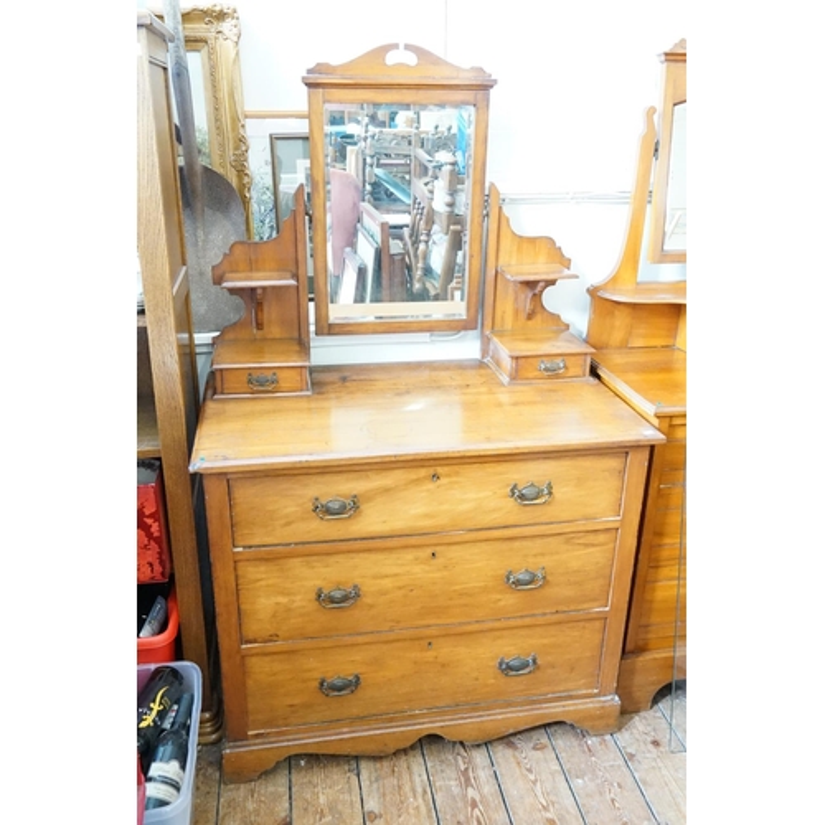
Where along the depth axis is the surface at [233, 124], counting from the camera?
2.65m
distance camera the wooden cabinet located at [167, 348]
2.47m
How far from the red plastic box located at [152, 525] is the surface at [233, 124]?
0.99m
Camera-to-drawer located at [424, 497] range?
2.52m
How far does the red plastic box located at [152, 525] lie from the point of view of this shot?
2.63m
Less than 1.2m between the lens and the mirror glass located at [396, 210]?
no
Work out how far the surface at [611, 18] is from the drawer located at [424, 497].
1.31m
